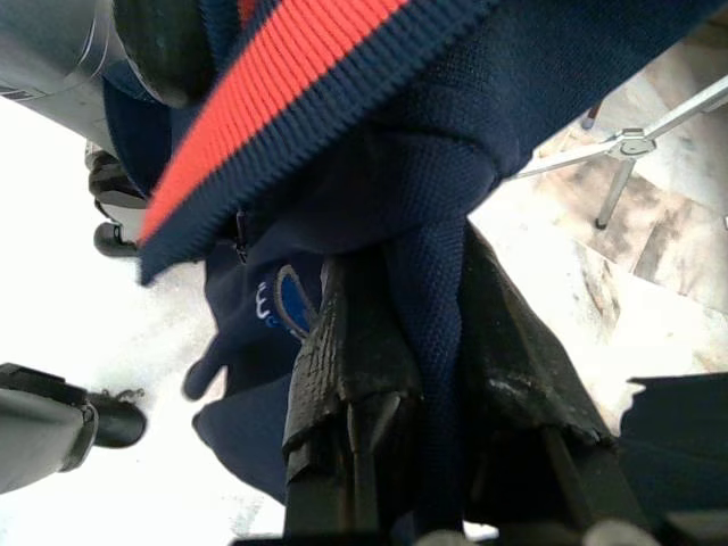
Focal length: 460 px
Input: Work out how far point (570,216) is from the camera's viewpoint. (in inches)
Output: That's 41.1 inches.
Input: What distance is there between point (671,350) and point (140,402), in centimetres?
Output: About 109.8 centimetres apart.
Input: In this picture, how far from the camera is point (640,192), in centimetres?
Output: Close to 112.9 centimetres.
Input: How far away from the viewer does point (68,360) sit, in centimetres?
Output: Looks like 67.6 centimetres.
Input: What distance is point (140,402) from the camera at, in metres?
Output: 0.692 metres from the camera.
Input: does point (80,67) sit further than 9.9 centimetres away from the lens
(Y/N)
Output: Y
